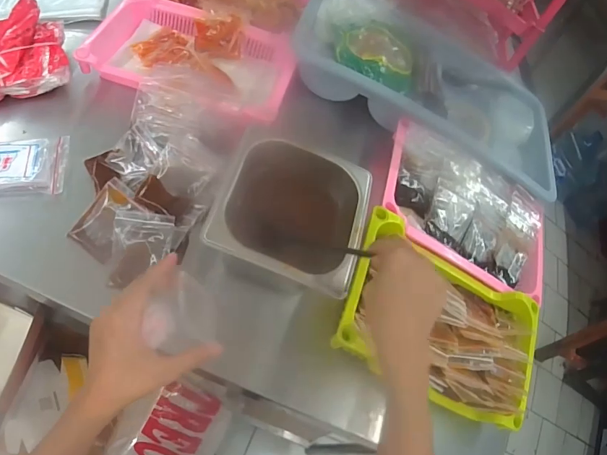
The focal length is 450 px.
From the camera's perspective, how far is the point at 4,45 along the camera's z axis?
513 millimetres

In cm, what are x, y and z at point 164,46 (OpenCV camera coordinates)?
(-20.1, -30.0, 65.7)

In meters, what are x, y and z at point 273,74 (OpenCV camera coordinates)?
(-0.033, -0.241, 0.680)

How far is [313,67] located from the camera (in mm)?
655

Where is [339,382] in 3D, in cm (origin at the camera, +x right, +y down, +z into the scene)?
(5.0, 18.1, 51.5)

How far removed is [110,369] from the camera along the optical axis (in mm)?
310

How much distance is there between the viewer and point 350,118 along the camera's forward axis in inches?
28.94

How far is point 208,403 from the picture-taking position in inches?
25.89

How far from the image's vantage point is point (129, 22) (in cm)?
63.4

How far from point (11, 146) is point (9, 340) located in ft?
1.288

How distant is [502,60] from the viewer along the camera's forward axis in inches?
32.81

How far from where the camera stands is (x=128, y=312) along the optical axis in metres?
0.328

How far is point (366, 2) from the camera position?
69.0 centimetres
